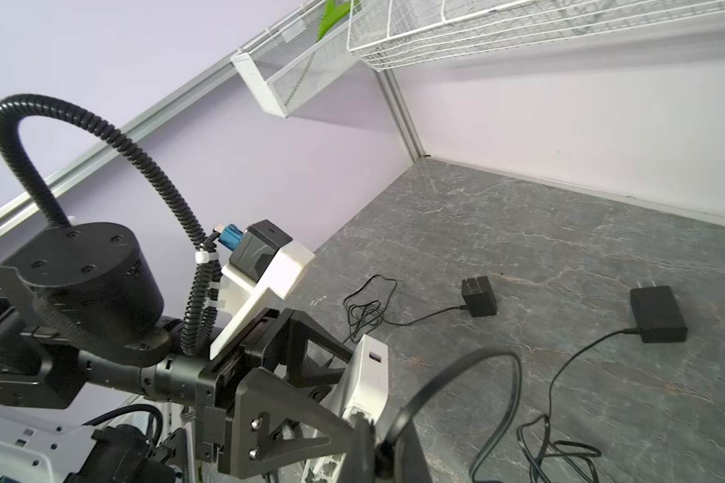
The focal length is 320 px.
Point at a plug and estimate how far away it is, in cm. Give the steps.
Position in the image: (479, 298)
Edge pixels: (475, 277), (482, 316)
Apparent size = sqrt((482 - 475)^2 + (316 - 277)^2) = 40 px
Physical size ≈ 5.3 cm
Depth = focal length * physical size / apparent size = 320 * 5.3 / 40 = 42.4 cm
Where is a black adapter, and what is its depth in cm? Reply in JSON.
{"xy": [656, 310], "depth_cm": 33.0}
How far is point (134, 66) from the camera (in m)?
0.548
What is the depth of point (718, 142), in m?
0.362
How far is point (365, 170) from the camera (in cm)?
83.7
